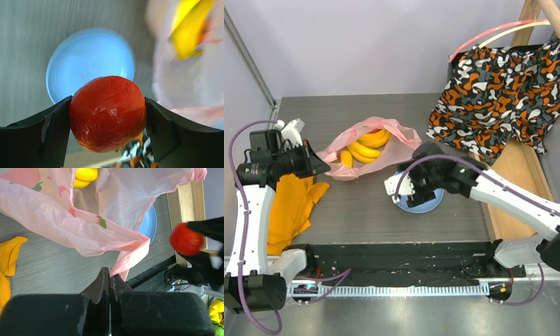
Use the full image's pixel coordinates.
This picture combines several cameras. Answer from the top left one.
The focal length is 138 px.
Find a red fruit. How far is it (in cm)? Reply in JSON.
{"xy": [105, 105], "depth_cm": 10.3}
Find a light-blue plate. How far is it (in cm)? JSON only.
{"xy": [70, 59], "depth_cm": 28.4}
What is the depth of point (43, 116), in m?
0.088
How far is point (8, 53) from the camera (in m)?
0.237
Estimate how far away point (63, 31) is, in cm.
26.5
